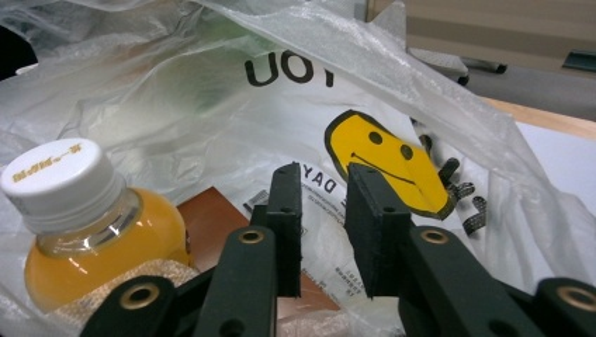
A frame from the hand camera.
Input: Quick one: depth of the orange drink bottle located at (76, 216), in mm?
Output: 99
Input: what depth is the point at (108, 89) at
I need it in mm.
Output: 197
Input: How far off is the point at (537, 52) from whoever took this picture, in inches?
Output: 46.0
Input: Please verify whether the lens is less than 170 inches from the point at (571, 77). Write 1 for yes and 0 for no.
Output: 1
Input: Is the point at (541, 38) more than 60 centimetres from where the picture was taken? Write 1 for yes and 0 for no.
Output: 1
